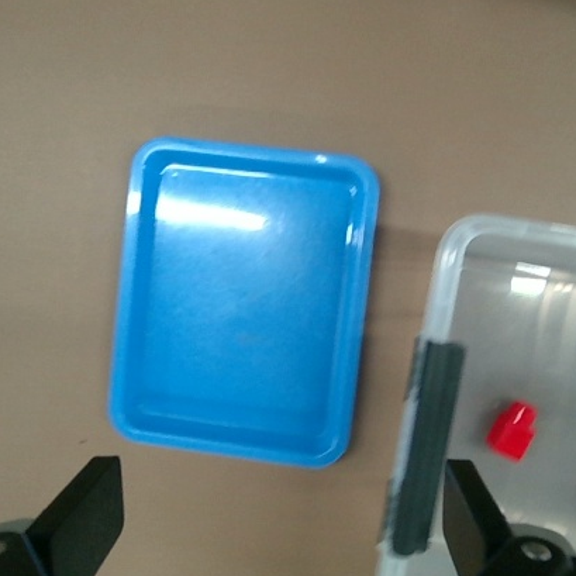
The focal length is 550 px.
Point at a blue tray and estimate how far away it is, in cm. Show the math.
Position in the image: (248, 249)
Edges: (223, 453), (259, 147)
Span in pixels = sqrt((259 - 223)**2 + (453 - 147)**2) = 308 px
Actual span ~ 33.2 cm
Depth = focal length * actual span / span in pixels = 550 * 33.2 / 308 = 59.3 cm
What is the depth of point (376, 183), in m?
0.567
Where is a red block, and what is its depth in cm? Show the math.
Position in the image: (511, 434)
Edges: (501, 454), (526, 404)
Span in pixels = sqrt((526 - 501)**2 + (454 - 404)**2) = 56 px
Actual span ~ 5.8 cm
Depth = focal length * actual span / span in pixels = 550 * 5.8 / 56 = 57.0 cm
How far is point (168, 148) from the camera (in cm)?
58.1
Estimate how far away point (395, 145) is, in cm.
59.1
